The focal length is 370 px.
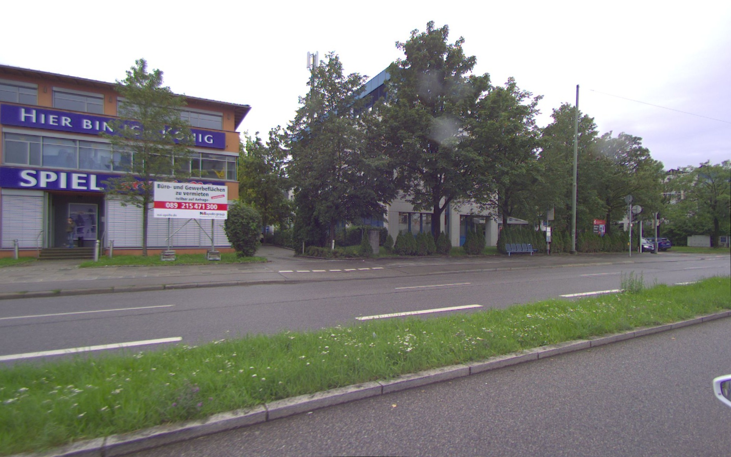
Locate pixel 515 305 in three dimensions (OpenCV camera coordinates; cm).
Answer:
(253, 123, 646)

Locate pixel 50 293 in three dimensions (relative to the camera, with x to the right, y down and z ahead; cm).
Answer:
(-815, 153, 963)

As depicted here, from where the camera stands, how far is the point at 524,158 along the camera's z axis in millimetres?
23578

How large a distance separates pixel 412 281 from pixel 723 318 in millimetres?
7649

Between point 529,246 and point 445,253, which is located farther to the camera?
point 529,246

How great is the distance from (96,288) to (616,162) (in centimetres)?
3511

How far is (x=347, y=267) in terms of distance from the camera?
1620cm

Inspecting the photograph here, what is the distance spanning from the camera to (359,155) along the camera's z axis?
18932 millimetres

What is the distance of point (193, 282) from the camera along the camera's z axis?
1171 cm

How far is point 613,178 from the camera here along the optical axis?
3071cm

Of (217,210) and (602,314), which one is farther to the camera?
(217,210)

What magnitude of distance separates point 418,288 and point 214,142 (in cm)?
1915

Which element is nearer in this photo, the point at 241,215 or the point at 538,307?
the point at 538,307

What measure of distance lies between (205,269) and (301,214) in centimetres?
1032

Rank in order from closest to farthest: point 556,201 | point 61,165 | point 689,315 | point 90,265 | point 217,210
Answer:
1. point 689,315
2. point 90,265
3. point 217,210
4. point 61,165
5. point 556,201

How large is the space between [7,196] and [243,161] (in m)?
19.0

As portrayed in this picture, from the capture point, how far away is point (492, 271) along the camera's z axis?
52.1 ft

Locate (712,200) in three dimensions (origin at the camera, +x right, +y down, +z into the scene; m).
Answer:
(41.88, -3.61, 45.64)

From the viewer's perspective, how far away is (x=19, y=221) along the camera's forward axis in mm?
19799

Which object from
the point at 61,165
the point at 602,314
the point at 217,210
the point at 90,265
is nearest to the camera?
the point at 602,314

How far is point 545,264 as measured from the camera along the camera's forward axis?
19.7 m

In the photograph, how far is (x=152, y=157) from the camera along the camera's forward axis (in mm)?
17937

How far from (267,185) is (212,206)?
746 inches
